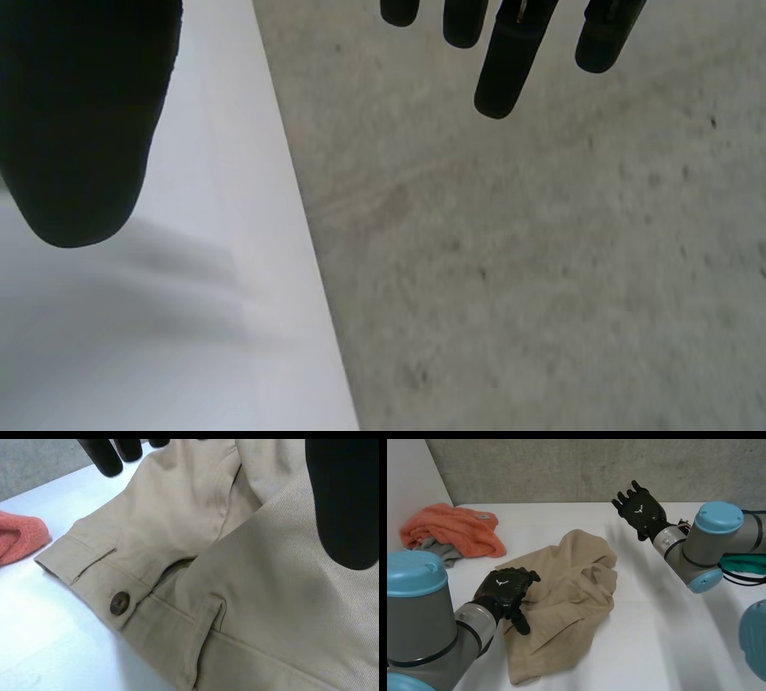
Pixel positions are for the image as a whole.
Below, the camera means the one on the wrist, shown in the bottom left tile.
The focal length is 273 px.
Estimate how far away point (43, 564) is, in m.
0.298
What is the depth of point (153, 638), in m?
0.202
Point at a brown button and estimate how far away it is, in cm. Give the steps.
Pixel: (120, 603)
Endpoints: (114, 614), (125, 592)
Span in the image = sqrt((125 - 114)^2 + (614 - 592)^2) = 25 px
Real span ≈ 2.1 cm
Depth = focal length * real span / span in the image = 273 * 2.1 / 25 = 22.9 cm
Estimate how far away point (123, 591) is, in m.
0.241
